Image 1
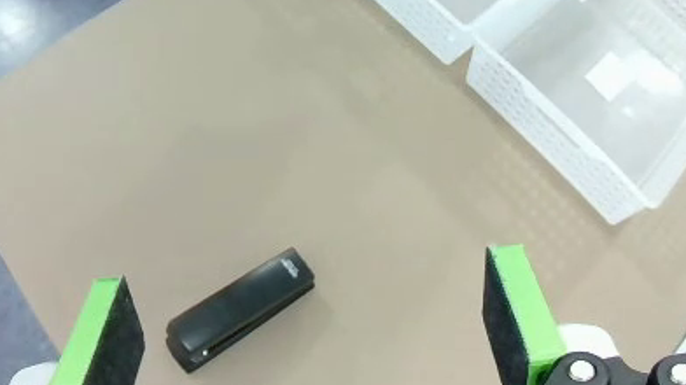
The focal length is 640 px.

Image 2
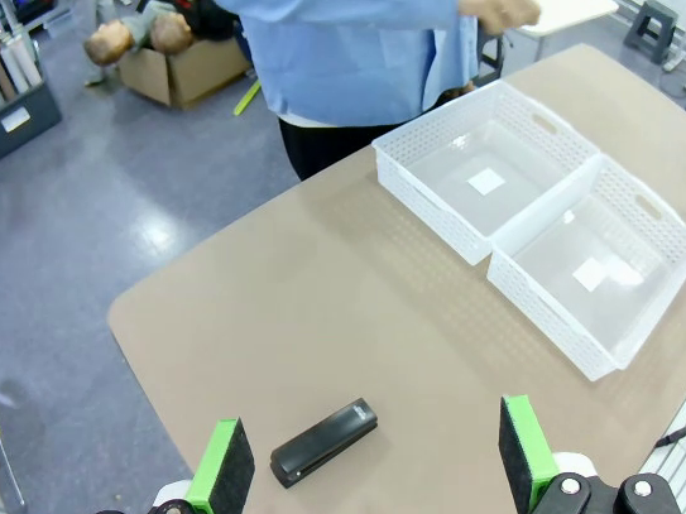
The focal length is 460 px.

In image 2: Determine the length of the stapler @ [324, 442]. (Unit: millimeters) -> 115
